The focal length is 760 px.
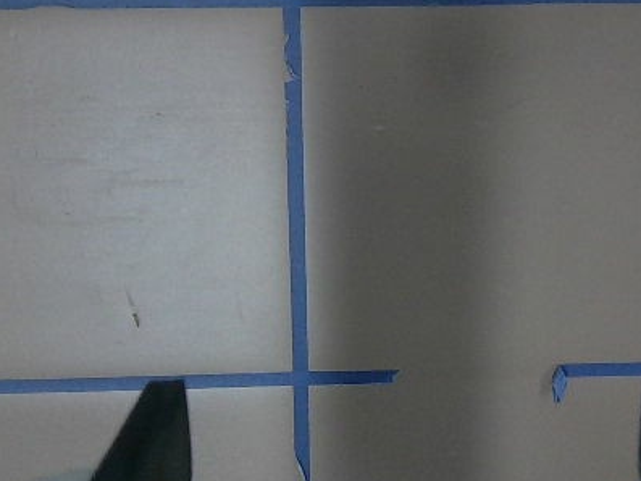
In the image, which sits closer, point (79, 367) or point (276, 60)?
point (276, 60)

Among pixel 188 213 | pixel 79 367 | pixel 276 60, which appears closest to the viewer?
pixel 276 60

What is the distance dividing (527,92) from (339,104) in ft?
0.36

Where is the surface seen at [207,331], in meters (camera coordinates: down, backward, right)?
(0.058, -0.485, -0.071)

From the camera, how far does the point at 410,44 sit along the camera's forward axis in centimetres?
42.6

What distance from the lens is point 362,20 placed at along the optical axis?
422 millimetres

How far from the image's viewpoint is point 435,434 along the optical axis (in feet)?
1.68

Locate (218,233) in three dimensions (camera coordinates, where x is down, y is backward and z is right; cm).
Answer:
(-0.5, -46.3, -6.1)

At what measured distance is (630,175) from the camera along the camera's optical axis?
1.476 feet

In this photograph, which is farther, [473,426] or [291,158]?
[473,426]

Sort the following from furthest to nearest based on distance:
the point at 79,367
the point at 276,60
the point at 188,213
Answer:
1. the point at 79,367
2. the point at 188,213
3. the point at 276,60

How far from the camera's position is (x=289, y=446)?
20.24 inches

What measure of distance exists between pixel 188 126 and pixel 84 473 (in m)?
0.25

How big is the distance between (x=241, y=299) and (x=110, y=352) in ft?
0.30

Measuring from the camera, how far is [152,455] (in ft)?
0.40

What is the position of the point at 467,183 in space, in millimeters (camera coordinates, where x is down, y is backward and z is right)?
(-35, -453, 89)

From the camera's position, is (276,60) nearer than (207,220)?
Yes

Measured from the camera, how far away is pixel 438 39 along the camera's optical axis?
0.42 m

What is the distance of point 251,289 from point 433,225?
12.0cm

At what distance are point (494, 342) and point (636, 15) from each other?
0.22 metres

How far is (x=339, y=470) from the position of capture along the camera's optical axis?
520 mm

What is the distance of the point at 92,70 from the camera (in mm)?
430

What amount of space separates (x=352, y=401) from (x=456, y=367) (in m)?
0.07
